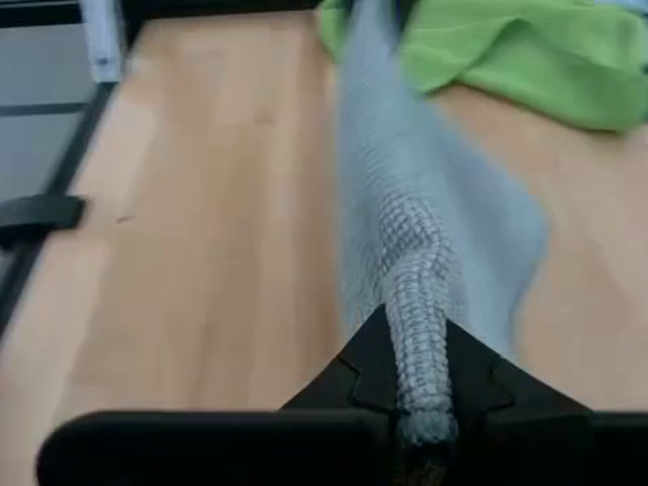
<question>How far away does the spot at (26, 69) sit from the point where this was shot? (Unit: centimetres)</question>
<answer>41.5 centimetres.</answer>
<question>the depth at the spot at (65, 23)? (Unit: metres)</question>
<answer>0.464 metres.</answer>
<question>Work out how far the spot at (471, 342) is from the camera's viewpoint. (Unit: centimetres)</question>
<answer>7.9 centimetres.</answer>
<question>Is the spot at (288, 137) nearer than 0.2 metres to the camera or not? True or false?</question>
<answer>False.</answer>
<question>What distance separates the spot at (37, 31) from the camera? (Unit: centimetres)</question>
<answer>45.7 centimetres.</answer>
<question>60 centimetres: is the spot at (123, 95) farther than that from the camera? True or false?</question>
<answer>False.</answer>
